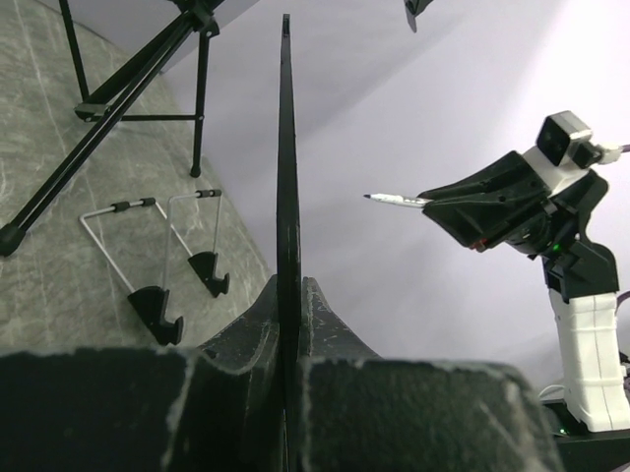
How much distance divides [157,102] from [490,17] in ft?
2.217

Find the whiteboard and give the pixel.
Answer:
(286, 147)

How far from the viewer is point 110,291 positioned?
0.404 meters

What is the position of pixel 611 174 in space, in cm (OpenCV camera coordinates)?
(57.8, -12.4, 73.9)

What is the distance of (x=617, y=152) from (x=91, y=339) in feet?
1.737

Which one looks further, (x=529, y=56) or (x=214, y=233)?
(x=529, y=56)

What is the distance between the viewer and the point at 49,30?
54.9 cm

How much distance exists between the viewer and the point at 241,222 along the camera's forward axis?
0.826 m

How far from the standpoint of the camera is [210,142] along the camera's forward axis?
867 millimetres

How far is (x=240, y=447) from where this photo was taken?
0.058 meters

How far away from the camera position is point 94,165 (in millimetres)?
483

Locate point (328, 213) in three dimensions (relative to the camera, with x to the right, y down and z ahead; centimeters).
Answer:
(3.2, -5.3, 83.6)

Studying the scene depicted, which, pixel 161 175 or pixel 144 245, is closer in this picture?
pixel 144 245

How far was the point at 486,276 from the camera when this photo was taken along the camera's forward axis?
0.793 metres

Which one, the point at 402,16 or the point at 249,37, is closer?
the point at 402,16

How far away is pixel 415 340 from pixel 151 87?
76.0 cm

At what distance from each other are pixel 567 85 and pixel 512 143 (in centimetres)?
14.5

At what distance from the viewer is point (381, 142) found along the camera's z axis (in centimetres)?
80.3
